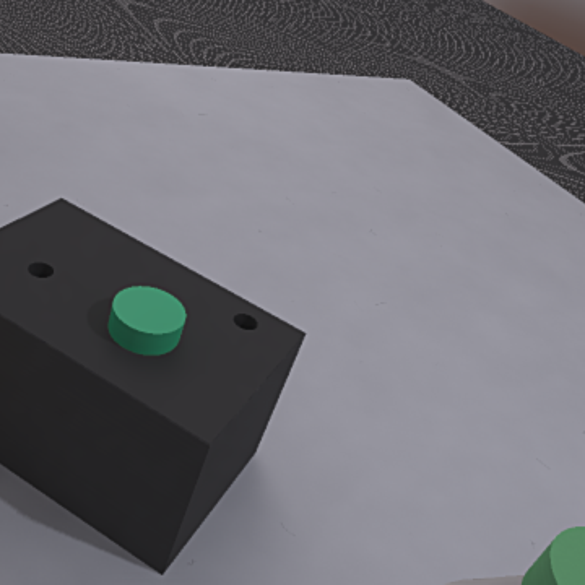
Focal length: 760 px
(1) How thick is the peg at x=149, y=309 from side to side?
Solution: 2.7 cm
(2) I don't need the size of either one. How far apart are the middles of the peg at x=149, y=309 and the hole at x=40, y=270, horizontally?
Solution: 4.9 cm
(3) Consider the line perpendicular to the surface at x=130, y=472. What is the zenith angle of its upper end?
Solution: 90°
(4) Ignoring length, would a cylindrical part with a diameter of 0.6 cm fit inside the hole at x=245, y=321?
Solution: yes
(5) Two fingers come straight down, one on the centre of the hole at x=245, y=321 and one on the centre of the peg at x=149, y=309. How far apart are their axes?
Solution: 4.4 cm
